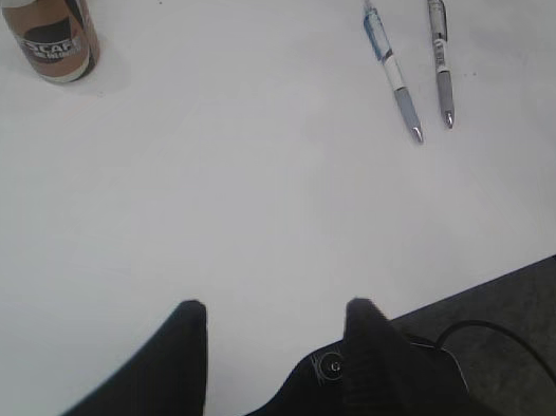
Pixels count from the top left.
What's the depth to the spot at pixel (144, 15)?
45.4 centimeters
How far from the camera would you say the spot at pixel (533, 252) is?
46.8 centimeters
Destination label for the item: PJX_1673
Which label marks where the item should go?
The item should go to the place labelled PJX_1673.
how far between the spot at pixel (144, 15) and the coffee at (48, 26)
11.9 centimeters
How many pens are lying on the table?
Two pens
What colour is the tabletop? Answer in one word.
White
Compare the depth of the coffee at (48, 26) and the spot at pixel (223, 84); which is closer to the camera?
The coffee at (48, 26)
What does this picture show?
A white table seen from above with two pens and a brown drink container on it, and dark gripper fingers at the bottom edge.
